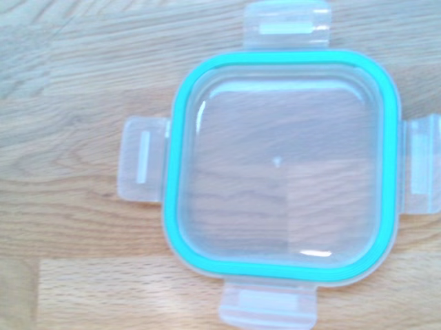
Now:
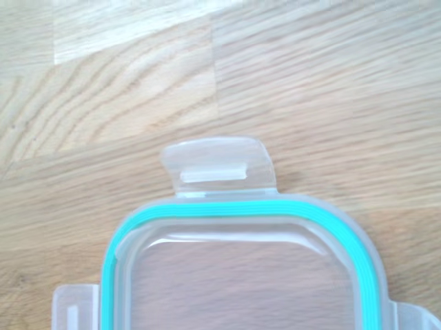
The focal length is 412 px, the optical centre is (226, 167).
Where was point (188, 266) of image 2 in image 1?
[247, 105]
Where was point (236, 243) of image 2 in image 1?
[288, 88]
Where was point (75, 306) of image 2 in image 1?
[147, 132]
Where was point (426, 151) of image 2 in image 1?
[429, 29]
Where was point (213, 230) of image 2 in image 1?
[270, 78]
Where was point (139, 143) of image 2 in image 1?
[207, 9]
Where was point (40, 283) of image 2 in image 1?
[100, 121]
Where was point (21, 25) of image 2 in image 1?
out of view
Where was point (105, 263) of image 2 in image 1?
[178, 98]
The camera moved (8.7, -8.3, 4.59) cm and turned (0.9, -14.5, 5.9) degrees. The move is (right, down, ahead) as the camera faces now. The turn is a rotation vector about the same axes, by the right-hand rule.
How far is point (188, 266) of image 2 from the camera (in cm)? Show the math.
Match in image 1: (247, 105)
Lens distortion: small
Without the rotation = (247, 105) rotated by (-0.9, 14.5, -5.9) degrees = (348, 102)
Shift in y = 102 - 266 = -164 px
Pixels from centre = 102 - 167 = -65 px
Depth = (focal length * move down - pixels from centre * move ahead) / shift = (412 * (-8.3) - (-65) * 4.59) / (-164) = (-3419.6 - (-298.35)) / (-164) = -3121.25 / (-164) = 19.0 cm
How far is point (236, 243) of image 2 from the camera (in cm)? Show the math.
Match in image 1: (288, 88)
Lens distortion: small
Without the rotation = (288, 88) rotated by (-0.9, 14.5, -5.9) degrees = (392, 77)
Shift in y = 77 - 243 = -166 px
Pixels from centre = 77 - 167 = -90 px
Depth = (focal length * move down - pixels from centre * move ahead) / shift = (412 * (-8.3) - (-90) * 4.59) / (-166) = (-3419.6 - (-413.1)) / (-166) = -3006.5 / (-166) = 18.1 cm
